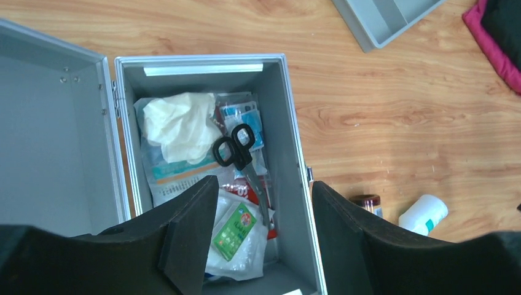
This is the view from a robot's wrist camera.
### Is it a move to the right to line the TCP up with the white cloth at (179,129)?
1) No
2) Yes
1

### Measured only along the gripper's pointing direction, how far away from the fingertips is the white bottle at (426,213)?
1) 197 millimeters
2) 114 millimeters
2

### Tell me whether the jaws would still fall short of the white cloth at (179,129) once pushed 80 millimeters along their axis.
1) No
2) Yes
2

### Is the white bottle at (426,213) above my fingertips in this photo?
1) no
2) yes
1

